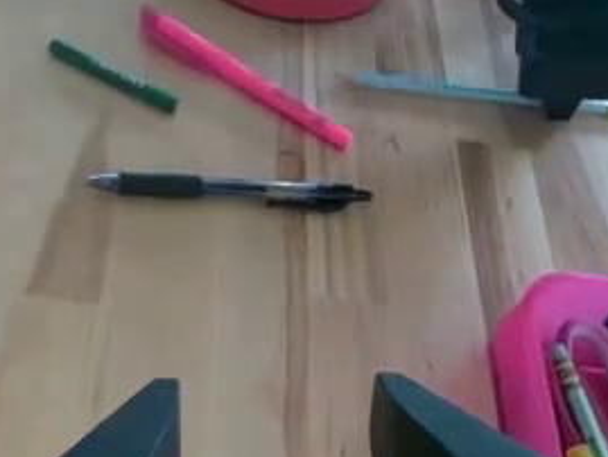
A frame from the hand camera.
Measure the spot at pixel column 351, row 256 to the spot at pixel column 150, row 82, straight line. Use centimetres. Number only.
13.9
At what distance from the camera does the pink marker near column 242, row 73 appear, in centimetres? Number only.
39.8
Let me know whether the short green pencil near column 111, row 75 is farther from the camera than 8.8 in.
Yes
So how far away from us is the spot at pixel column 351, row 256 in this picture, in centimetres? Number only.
35.9
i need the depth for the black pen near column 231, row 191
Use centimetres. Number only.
35.5
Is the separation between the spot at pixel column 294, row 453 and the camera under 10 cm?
No
